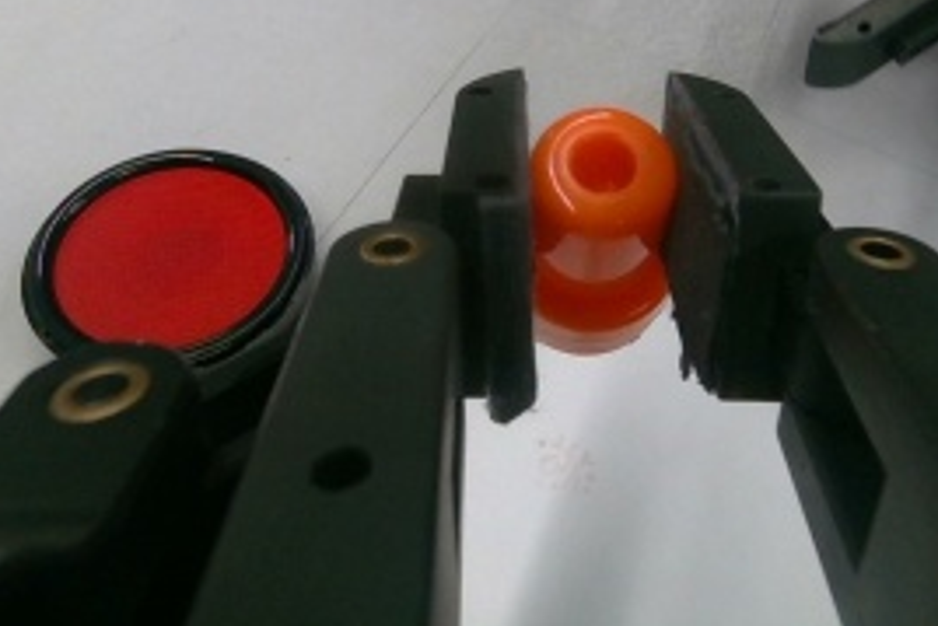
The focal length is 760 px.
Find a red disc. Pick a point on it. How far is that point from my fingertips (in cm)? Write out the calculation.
Where the fingertips would meet: pixel (576, 177), depth ≈ 10.8 cm
Red disc: pixel (173, 246), depth ≈ 19.3 cm
Forward = object depth − fingertip depth = 19.3 − 10.8 = 8.5 cm
Right of the fingertips ≈ -9.9 cm
Down from the fingertips ≈ 1.4 cm
Straight-line distance = √(forward² + right² + down²) = √(8.5² + (-9.9)² + 1.4²) = 13.1 cm
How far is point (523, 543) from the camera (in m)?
0.174
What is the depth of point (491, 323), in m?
0.086
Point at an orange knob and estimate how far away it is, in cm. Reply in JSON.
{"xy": [600, 155], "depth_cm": 10.5}
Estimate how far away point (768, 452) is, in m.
0.196
